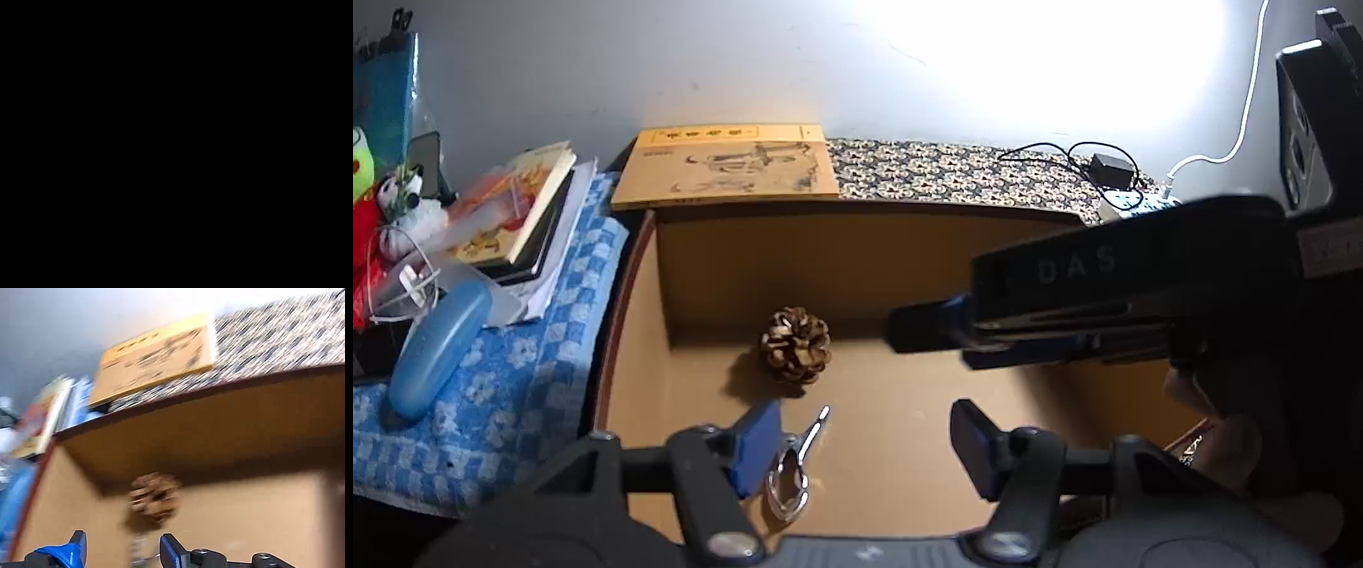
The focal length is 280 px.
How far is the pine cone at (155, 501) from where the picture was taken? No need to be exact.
roughly 11 inches
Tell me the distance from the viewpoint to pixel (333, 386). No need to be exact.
roughly 8 inches
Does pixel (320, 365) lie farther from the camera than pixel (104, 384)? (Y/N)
N
